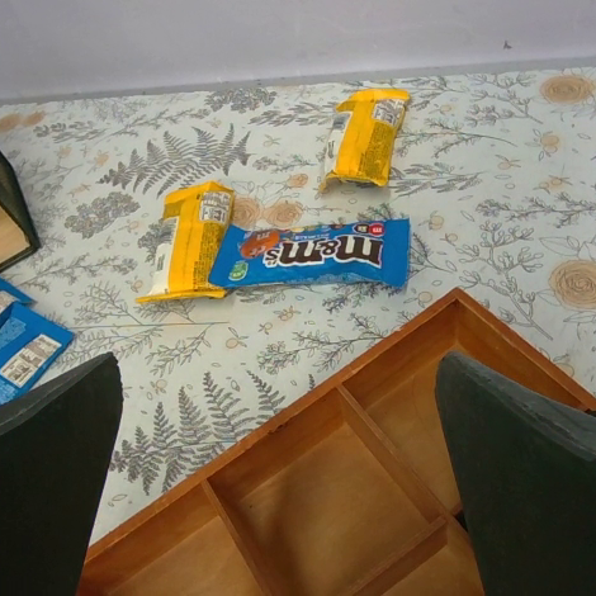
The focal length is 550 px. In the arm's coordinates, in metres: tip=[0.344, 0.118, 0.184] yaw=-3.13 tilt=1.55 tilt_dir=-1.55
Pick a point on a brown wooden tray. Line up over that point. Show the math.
Brown wooden tray: pixel (348, 496)
Where the gripper would land: (367, 538)
Gap right in the image ≈ -0.009 m
Gap up in the image ≈ 0.022 m
Image right, in the arm's axes = (cos(yaw), sin(yaw)) = (cos(-3.13), sin(-3.13)) = (-1.000, -0.012)
Image up, in the arm's axes = (-sin(yaw), cos(yaw)) = (0.012, -1.000)
Move = gap right * image right + gap up * image up = -0.009 * (-1.000, -0.012) + 0.022 * (0.012, -1.000) = (0.009, -0.022) m
Target = tip + move = (0.344, 0.118) + (0.009, -0.022) = (0.353, 0.096) m
Distance to move = sqrt(0.009^2 + (-0.022)^2) = 0.024 m
Lined up before moving (within 0.02 m)? 0.024 >= 0.02, so no
